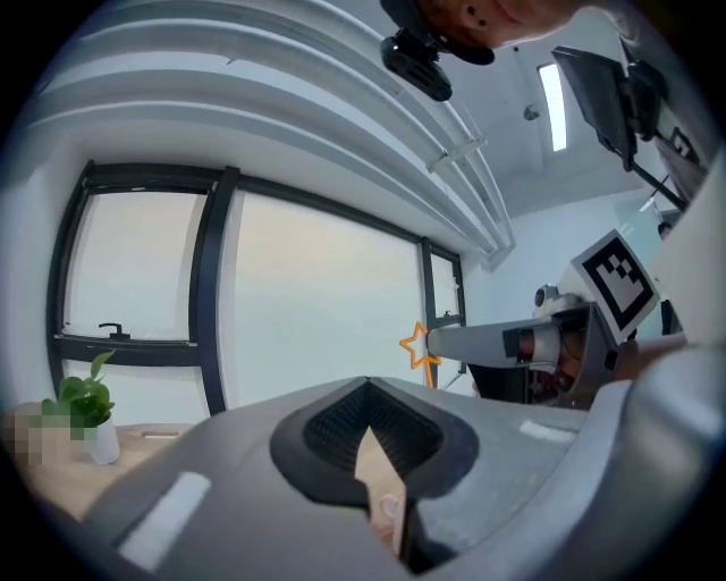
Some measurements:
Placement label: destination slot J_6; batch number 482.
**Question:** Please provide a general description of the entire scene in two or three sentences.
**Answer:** The photograph shows an indoor room through a wide-angle lens, with dark-framed windows and pale pipes running along the ceiling. A potted plant rests on a light wooden surface at the left, and an orange star outline is visible near the centre. On the right, a person wearing dark headgear is partly visible above a device bearing a black-and-white square marker.

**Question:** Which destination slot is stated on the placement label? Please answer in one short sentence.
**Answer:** The stated destination slot is J_6.

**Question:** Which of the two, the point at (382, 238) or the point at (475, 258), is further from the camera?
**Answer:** the point at (475, 258)

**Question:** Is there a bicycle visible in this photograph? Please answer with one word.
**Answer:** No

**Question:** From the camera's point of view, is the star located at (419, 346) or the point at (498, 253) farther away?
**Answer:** the point at (498, 253)

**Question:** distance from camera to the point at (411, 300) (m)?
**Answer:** approximately 1.46 m

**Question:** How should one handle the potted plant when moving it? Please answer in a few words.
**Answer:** Hold the pot upright and steady.

